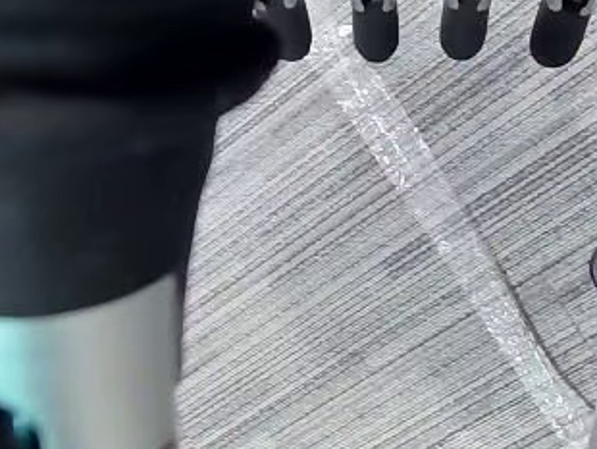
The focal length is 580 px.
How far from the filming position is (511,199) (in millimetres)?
559

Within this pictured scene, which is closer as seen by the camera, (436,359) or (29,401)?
(29,401)

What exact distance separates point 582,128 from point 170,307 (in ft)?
1.803

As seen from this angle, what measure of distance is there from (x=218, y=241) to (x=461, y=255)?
286mm

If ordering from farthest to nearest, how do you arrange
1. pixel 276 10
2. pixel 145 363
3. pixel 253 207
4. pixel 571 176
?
pixel 253 207 > pixel 571 176 > pixel 276 10 > pixel 145 363

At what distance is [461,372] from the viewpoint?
585 mm

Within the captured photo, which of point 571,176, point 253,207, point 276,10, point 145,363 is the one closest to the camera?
point 145,363

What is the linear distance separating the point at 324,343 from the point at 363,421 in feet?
0.289

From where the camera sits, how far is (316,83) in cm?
64.4

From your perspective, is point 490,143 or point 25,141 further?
point 490,143

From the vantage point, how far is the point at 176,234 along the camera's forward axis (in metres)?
0.066

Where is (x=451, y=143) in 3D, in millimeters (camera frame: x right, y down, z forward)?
(159, -83, 582)

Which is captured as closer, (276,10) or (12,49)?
(12,49)

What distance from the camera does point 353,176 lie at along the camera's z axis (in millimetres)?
629

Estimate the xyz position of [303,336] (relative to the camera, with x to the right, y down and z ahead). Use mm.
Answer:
(8, 122, 658)

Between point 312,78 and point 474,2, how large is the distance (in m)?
0.500

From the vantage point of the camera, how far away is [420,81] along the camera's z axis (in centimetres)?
59.4

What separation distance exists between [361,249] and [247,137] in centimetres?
18.9

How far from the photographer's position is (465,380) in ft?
1.915

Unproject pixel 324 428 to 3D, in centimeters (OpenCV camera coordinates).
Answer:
(3.1, 21.8, 65.0)

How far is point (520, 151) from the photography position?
0.554 metres

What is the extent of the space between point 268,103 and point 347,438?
378mm

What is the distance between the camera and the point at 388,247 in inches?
24.16
